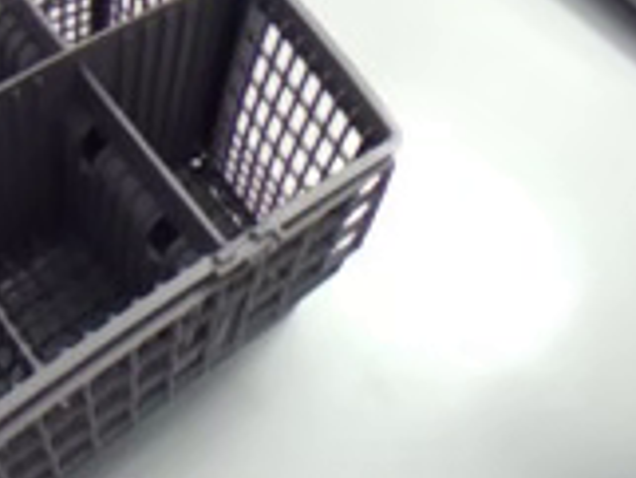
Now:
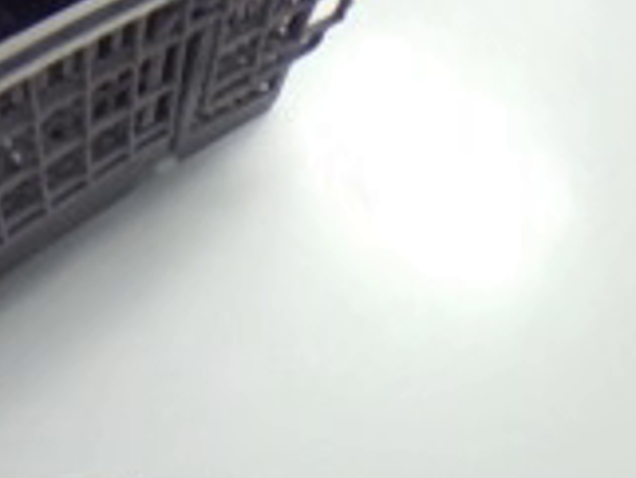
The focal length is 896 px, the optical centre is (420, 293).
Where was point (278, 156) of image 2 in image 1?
[302, 356]
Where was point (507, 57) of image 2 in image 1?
[515, 236]
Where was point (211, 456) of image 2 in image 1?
out of view
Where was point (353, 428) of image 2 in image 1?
out of view
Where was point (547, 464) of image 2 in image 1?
out of view
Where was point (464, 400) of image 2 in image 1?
out of view
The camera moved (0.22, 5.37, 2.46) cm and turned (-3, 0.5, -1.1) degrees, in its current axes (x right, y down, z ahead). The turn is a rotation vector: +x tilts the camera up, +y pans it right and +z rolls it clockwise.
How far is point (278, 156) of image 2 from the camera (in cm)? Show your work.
Same point in image 1: (302, 356)
Lens distortion: small
Without the rotation = (302, 356) rotated by (3, -0.5, 1.1) degrees = (294, 307)
Parallax in y = 307 - 156 = 151 px
Pixels from centre = 307 - 293 = 14 px
Depth = (focal length × move down - pixels from centre × move ahead) / parallax = (896 × 5.37 - 14 × 2.46) / 151 = (4811.52 - 34.44) / 151 = 4777.08 / 151 = 31.6 cm
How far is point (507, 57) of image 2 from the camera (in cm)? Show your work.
Same point in image 1: (515, 236)
Lens distortion: too large to triangulate
Depth by eye ≈ 36.3 cm
